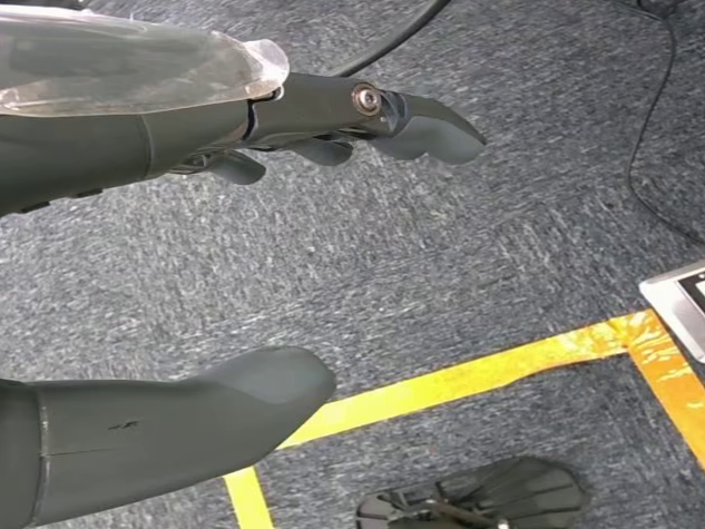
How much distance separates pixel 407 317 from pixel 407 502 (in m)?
0.198

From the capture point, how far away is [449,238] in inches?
21.63

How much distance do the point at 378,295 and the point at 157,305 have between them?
11.92 inches

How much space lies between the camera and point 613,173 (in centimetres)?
51.5

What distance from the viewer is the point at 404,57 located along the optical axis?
609 mm

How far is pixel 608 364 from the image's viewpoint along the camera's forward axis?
1.608 ft

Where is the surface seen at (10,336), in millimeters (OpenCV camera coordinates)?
(-519, 110, 702)

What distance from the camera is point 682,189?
1.636ft

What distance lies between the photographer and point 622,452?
0.475 m

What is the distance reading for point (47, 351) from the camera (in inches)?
26.61

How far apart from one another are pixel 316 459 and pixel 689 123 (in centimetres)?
54.5

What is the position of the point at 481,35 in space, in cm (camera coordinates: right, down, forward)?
(15.6, -27.8, 59.0)

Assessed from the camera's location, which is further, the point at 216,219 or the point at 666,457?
the point at 216,219

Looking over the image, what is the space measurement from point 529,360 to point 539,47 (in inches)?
14.07

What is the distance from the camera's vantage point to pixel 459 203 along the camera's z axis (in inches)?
21.83

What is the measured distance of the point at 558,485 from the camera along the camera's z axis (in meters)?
0.484

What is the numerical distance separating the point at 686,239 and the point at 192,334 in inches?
22.18

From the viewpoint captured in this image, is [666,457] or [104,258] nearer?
[666,457]

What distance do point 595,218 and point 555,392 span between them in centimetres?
18.4

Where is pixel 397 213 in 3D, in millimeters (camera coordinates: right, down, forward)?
(52, -60, 573)

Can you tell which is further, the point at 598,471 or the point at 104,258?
the point at 104,258
